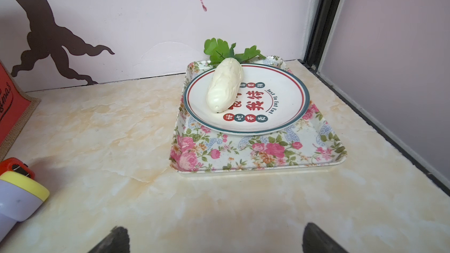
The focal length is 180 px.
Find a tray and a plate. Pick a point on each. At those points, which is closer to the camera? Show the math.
Tray: at (306, 146), depth ≈ 24.2 cm
Plate: at (270, 104), depth ≈ 30.0 cm
Comparison: 24.2 < 30.0
Closer to the camera: tray
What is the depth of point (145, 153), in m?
0.257
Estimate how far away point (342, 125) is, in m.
0.269
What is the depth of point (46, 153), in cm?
26.7
